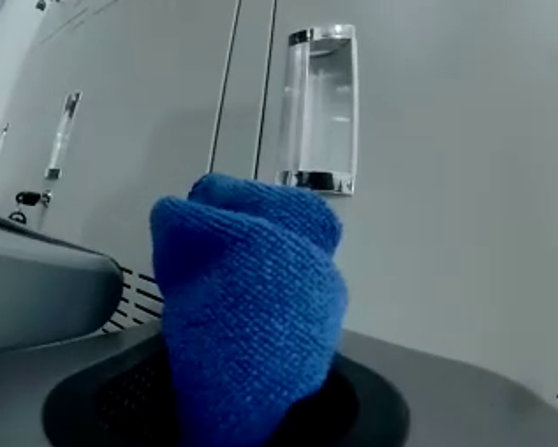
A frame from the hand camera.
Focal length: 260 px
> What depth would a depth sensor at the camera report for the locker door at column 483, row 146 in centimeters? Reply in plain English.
11.1 cm from the camera.
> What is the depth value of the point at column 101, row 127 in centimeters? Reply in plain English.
20.8 cm from the camera.
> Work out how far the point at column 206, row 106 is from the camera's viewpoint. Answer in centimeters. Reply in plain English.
Close to 16.6 cm.
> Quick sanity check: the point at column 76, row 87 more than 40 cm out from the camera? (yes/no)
No
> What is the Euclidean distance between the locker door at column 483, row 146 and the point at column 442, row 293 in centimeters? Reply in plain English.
Somewhere around 7.0 cm.
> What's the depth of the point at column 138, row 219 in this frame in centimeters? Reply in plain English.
The camera is 17.8 cm from the point at column 138, row 219.
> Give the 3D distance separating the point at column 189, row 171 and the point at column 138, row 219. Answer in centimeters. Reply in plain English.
Around 5.6 cm, point to point.
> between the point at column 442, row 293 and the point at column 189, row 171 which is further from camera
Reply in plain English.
The point at column 189, row 171, I'd say.
